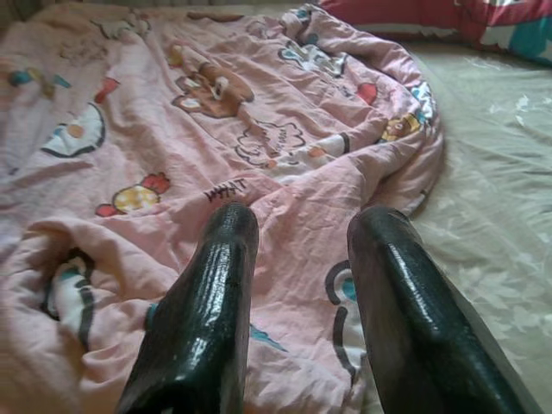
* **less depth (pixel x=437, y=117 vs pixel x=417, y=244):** pixel x=417, y=244
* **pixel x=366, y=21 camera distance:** 37.8 in
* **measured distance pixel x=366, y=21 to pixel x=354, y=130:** 21.4 in
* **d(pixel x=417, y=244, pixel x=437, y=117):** 25.9 in
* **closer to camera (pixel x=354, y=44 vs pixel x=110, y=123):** pixel x=110, y=123
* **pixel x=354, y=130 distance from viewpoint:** 23.4 in
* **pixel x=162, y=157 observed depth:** 22.4 in
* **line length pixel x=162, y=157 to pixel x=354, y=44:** 22.9 in
